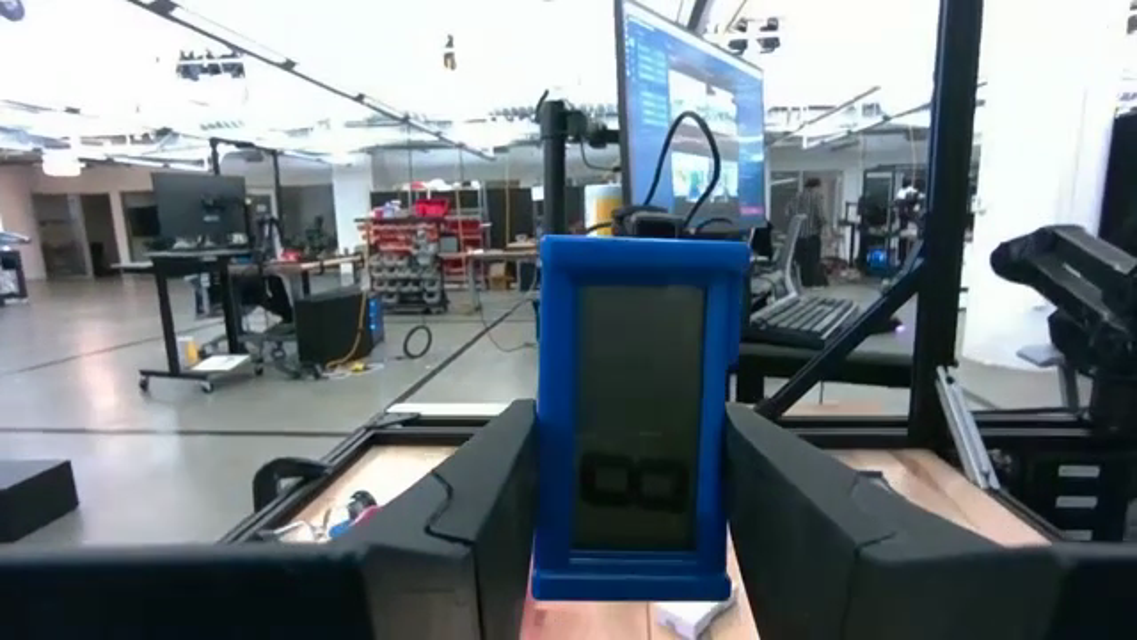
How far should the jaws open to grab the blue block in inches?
1.2 inches
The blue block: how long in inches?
2.4 inches
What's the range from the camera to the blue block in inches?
3.8 inches
